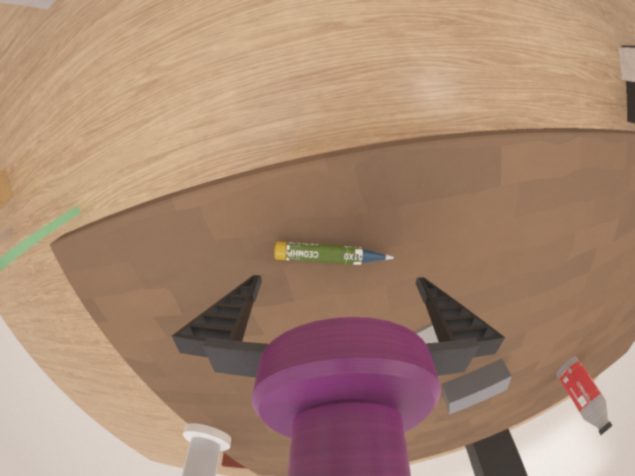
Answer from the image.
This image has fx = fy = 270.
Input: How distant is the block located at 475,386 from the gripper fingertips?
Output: 28.6 cm
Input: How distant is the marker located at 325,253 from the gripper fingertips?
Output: 3.6 cm
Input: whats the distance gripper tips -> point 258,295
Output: 9.5 cm
